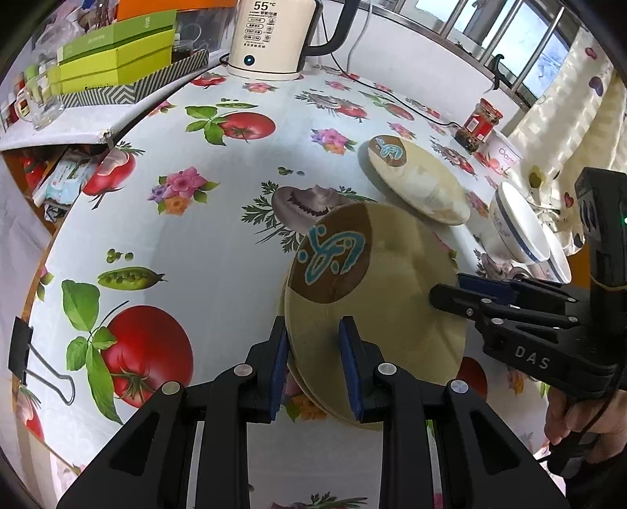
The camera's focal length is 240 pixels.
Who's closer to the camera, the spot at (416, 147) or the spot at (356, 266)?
the spot at (356, 266)
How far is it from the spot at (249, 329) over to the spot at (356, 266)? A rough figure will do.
8 centimeters
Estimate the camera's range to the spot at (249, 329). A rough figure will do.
14 centimeters
